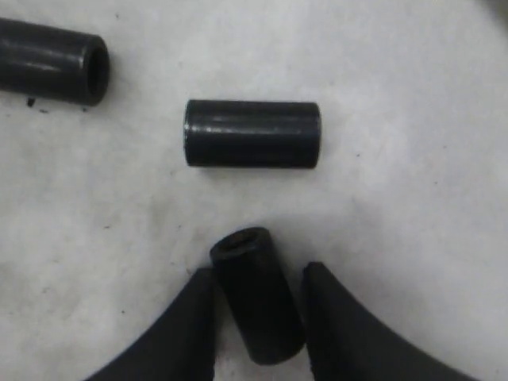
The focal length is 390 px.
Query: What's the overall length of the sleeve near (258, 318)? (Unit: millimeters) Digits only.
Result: 36
